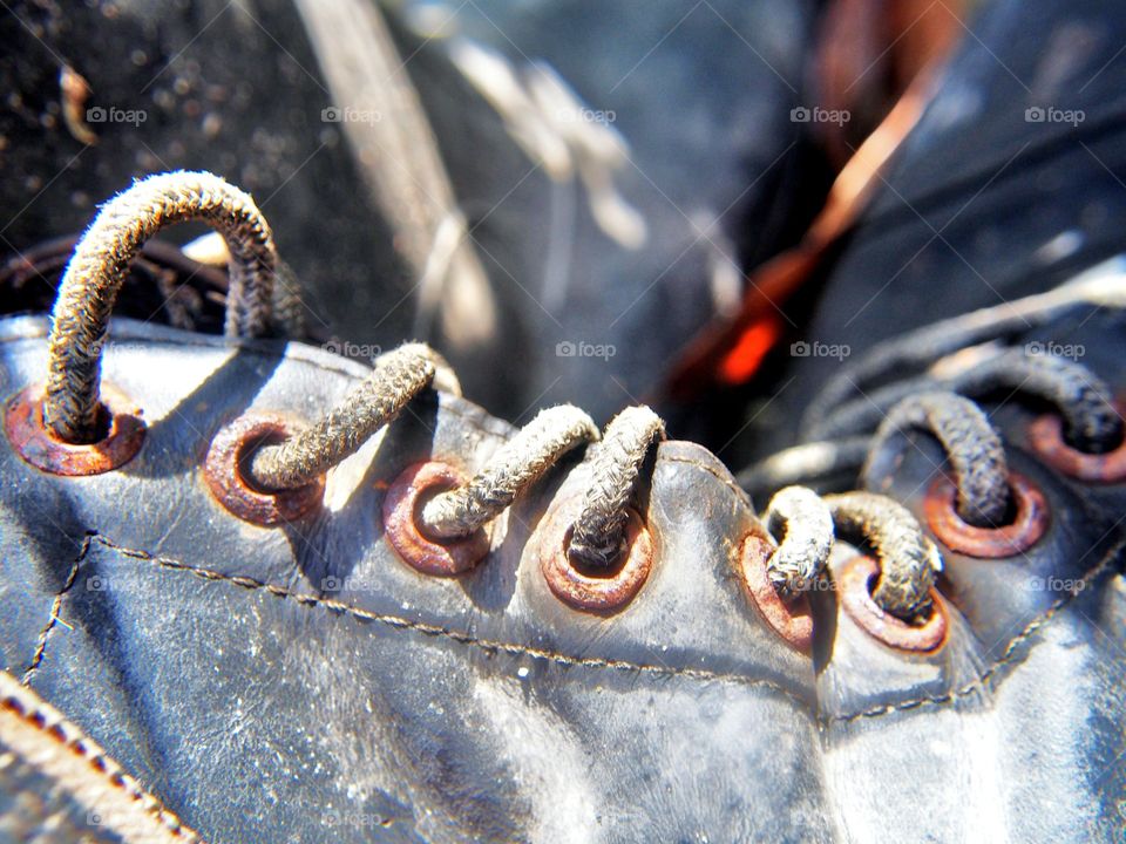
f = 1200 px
Query: width of the eyelet ring near (592, 583)?
Result: 1.1 centimetres
